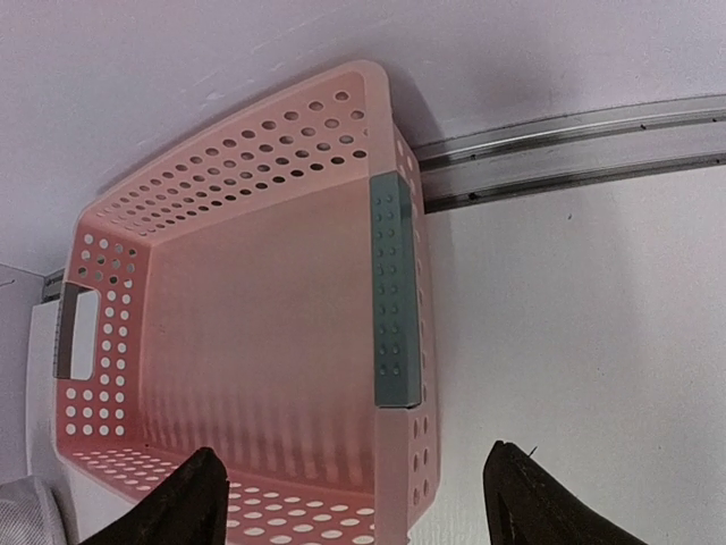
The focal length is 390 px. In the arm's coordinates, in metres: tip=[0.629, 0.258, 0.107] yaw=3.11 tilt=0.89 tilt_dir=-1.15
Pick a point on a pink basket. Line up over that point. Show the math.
Pink basket: at (255, 335)
Going straight down, the gripper lands at: (389, 457)
Offset right in the picture ≈ -0.126 m
Offset up in the picture ≈ 0.058 m
Picture right, in the arm's axes = (cos(yaw), sin(yaw)) = (cos(3.11), sin(3.11)) = (-1.000, 0.032)
Picture up, in the arm's axes = (-sin(yaw), cos(yaw)) = (-0.032, -1.000)
Move = offset right × picture right + offset up × picture up = -0.126 × (-1.000, 0.032) + 0.058 × (-0.032, -1.000) = (0.124, -0.062) m
Goal = tip + move = (0.629, 0.258) + (0.124, -0.062) = (0.753, 0.196) m
Distance to move = √(0.124² + (-0.062)²) = 0.139 m
Lined up before moving (within 0.02 m)? 0.139 ≥ 0.02, so no
